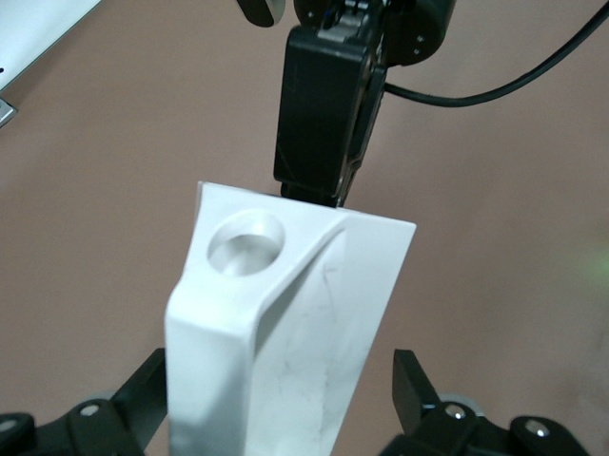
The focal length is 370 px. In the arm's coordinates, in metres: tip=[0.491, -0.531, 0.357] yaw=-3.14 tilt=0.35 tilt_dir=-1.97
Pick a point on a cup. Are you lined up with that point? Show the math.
Cup: pixel (286, 332)
Spot straight below the gripper: (284, 371)
Gap right in the image ≈ 0.000 m
Gap up in the image ≈ 0.017 m
Image right, in the arm's axes = (cos(yaw), sin(yaw)) = (cos(-3.14), sin(-3.14)) = (-1.000, -0.002)
Image up, in the arm's axes = (-sin(yaw), cos(yaw)) = (0.002, -1.000)
Move = gap right × image right + gap up × image up = 0.000 × (-1.000, -0.002) + 0.017 × (0.002, -1.000) = (0.000, -0.017) m
New position = tip + move = (0.491, -0.531) + (0.000, -0.017) = (0.491, -0.548) m
Distance to move = √(0.000² + (-0.017)²) = 0.017 m
Lined up (within 0.02 m)? 0.017 < 0.02, so yes
